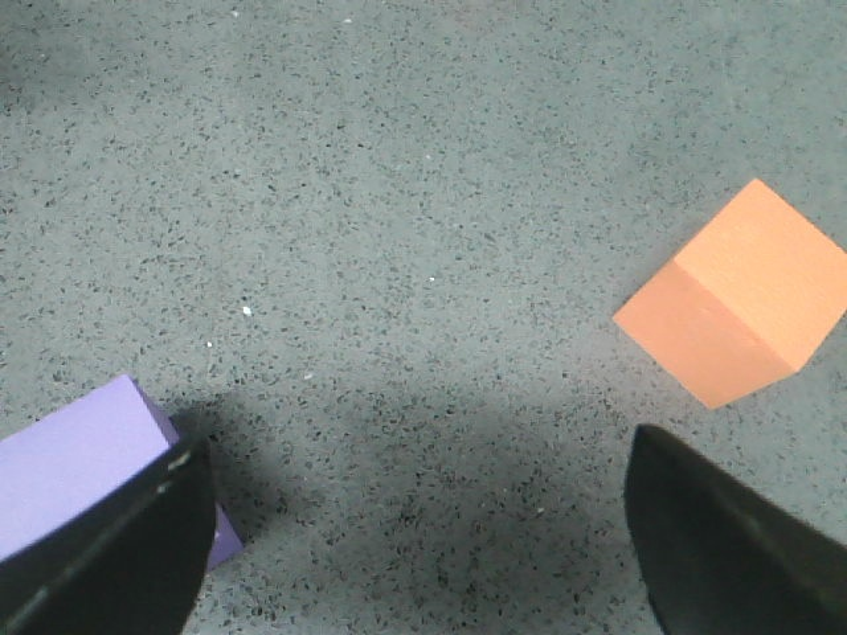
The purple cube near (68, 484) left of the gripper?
yes
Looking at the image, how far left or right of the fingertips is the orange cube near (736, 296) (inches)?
5in to the right
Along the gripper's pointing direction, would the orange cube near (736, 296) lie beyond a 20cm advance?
no
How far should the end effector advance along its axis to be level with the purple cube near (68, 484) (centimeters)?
about 6cm
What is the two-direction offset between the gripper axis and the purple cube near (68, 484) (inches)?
4in to the left / 2in down
